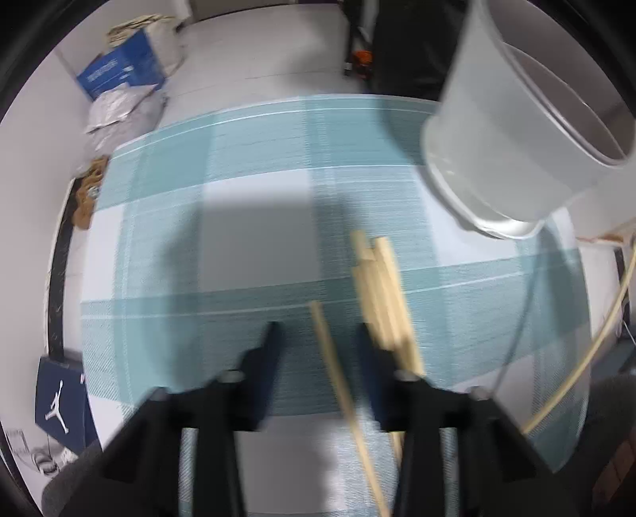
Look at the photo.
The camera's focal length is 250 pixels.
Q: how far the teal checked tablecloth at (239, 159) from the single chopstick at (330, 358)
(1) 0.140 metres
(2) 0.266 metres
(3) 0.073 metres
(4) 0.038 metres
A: 1
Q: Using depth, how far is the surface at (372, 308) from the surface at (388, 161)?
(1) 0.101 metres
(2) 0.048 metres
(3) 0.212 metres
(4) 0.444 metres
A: 1
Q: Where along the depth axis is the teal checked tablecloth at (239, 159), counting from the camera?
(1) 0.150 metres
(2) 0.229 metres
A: 1
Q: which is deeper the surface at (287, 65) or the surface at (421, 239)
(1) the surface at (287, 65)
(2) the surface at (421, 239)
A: 1
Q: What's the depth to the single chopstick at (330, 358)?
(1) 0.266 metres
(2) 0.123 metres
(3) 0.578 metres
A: 2
